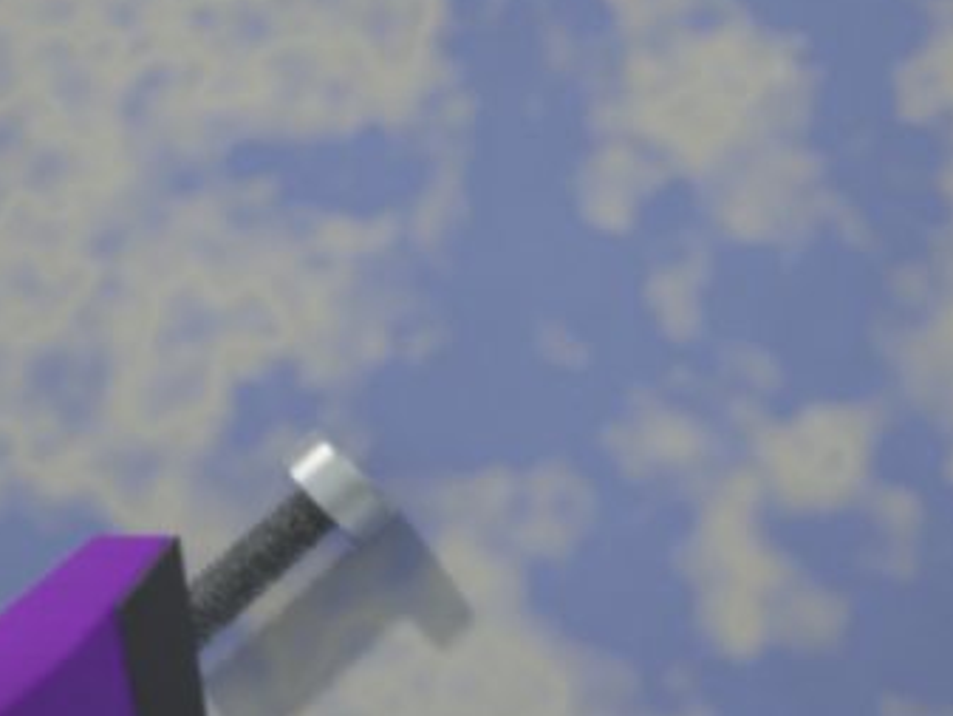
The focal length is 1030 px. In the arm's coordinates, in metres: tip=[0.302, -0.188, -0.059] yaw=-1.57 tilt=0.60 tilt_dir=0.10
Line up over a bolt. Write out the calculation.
Bolt: pixel (289, 533)
Where the gripper would land, going straight down: (661, 648)
Offset right in the image ≈ -0.047 m
Offset up in the image ≈ 0.014 m
Image right, in the arm's axes = (cos(yaw), sin(yaw)) = (cos(-1.57), sin(-1.57)) = (0.001, -1.000)
Image up, in the arm's axes = (-sin(yaw), cos(yaw)) = (1.000, 0.001)
Move = offset right × image right + offset up × image up = -0.047 × (0.001, -1.000) + 0.014 × (1.000, 0.001) = (0.014, 0.047) m
New position = tip + move = (0.302, -0.188) + (0.014, 0.047) = (0.316, -0.141) m
Distance to move = √(0.014² + 0.047²) = 0.049 m
Lined up before moving (within 0.02 m)? 0.049 ≥ 0.02, so no
